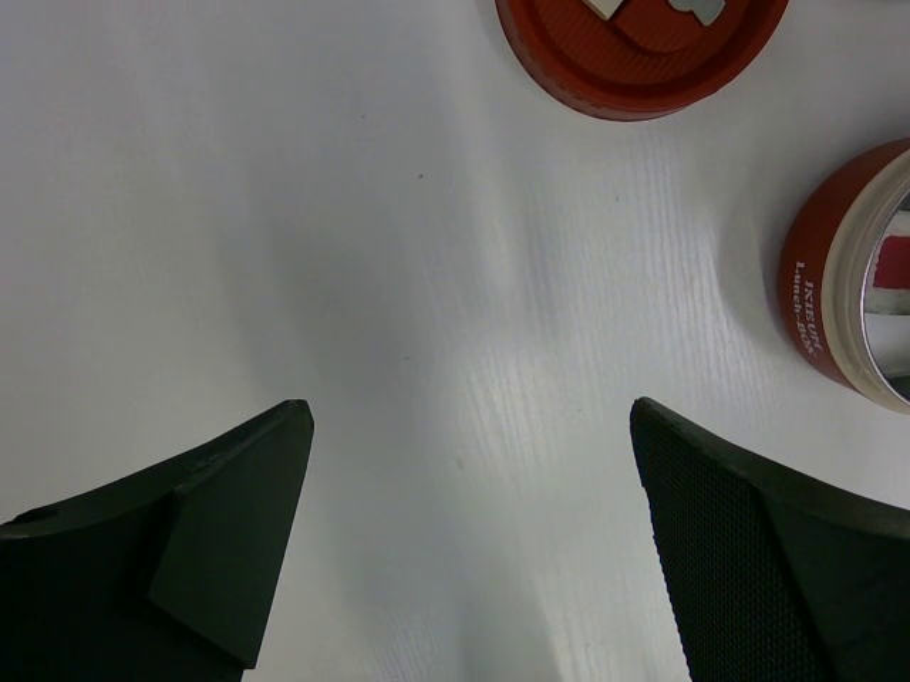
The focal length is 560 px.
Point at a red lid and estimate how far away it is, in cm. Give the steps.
Pixel: (646, 63)
Edges: (521, 60), (751, 60)
Apparent span = 751 - 521 = 230 px
Physical span ≈ 9.0 cm
Distance from the camera = focal length * physical span / apparent span = 560 * 9.0 / 230 = 21.9 cm
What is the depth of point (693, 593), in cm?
10.8
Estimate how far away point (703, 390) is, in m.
0.265
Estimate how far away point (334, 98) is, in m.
0.227
